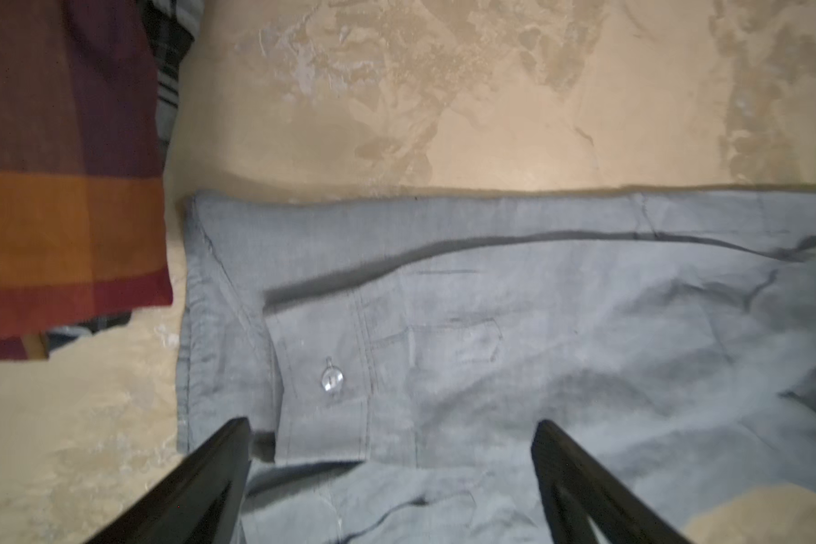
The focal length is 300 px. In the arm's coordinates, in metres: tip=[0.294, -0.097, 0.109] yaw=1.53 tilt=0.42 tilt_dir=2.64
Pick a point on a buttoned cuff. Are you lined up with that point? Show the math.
Buttoned cuff: pixel (320, 400)
Where the gripper would land: (358, 337)
Error right in the picture: about -0.023 m
Error up in the picture: about -0.033 m
Picture right, in the arm's axes = (cos(yaw), sin(yaw)) = (cos(1.53), sin(1.53)) = (0.041, 0.999)
Picture up, in the arm's axes = (-sin(yaw), cos(yaw)) = (-0.999, 0.041)
Move = error right * picture right + error up * picture up = -0.023 * (0.041, 0.999) + (-0.033) * (-0.999, 0.041) = (0.032, -0.024) m
New position = tip + move = (0.294, -0.097) + (0.032, -0.024) = (0.326, -0.121) m
Length of the move = sqrt(0.032^2 + (-0.024)^2) = 0.040 m
Lined up (within 0.02 m)? 0.040 >= 0.02, so no
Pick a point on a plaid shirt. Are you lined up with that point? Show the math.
Plaid shirt: pixel (62, 211)
Where the gripper would land: (358, 337)
Error right in the picture: about -0.104 m
Error up in the picture: about 0.067 m
Picture right, in the arm's axes = (cos(yaw), sin(yaw)) = (cos(1.53), sin(1.53)) = (0.041, 0.999)
Picture up, in the arm's axes = (-sin(yaw), cos(yaw)) = (-0.999, 0.041)
Move = error right * picture right + error up * picture up = -0.104 * (0.041, 0.999) + 0.067 * (-0.999, 0.041) = (-0.071, -0.101) m
New position = tip + move = (0.294, -0.097) + (-0.071, -0.101) = (0.223, -0.198) m
Length of the move = sqrt((-0.071)^2 + (-0.101)^2) = 0.123 m
Lined up (within 0.02 m)? 0.123 >= 0.02, so no
